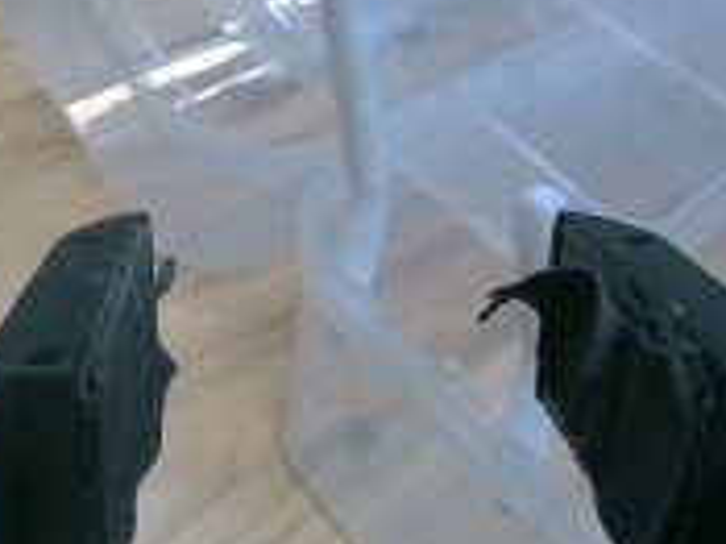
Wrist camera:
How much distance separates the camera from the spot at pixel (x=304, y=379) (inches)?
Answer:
10.5 in
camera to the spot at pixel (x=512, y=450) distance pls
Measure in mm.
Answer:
193 mm
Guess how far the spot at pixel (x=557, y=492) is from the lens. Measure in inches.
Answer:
7.5 in
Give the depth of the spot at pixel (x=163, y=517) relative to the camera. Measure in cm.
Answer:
27.6 cm
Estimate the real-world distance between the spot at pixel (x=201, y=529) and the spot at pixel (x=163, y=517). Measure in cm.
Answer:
1.2 cm
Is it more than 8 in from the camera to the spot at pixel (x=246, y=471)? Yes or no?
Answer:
yes
